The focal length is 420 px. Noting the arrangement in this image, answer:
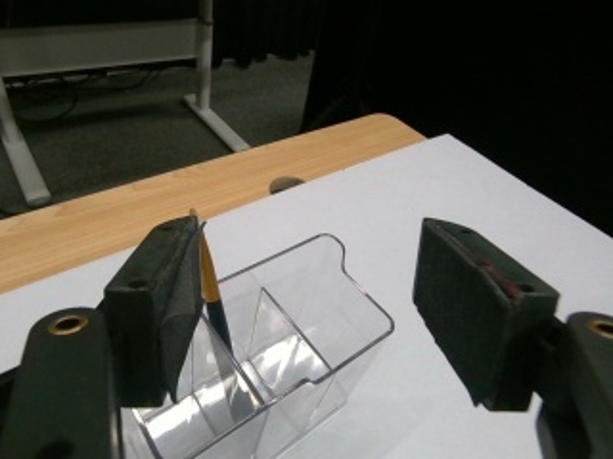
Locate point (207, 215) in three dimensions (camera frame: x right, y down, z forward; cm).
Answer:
(-9.6, -1.4, 39.4)

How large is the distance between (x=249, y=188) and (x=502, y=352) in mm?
379

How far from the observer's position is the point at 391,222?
41.1cm

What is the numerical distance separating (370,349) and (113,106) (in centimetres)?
177.6

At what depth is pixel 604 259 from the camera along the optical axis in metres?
0.439

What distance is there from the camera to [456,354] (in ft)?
0.291

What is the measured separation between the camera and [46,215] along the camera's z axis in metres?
0.350

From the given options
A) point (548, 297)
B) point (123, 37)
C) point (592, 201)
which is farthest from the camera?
point (123, 37)

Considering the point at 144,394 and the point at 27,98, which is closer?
the point at 144,394

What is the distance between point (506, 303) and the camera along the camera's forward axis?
7.2cm

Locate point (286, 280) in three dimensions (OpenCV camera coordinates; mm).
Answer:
(-11, 28, 227)

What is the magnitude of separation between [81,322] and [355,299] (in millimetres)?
178

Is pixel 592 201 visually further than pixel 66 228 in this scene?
Yes

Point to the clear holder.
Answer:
[274,335]

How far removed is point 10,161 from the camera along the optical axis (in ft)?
4.326

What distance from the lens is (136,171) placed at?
1.390 meters

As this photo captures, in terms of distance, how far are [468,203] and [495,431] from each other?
0.806 feet

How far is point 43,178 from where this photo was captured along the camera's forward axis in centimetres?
126.3
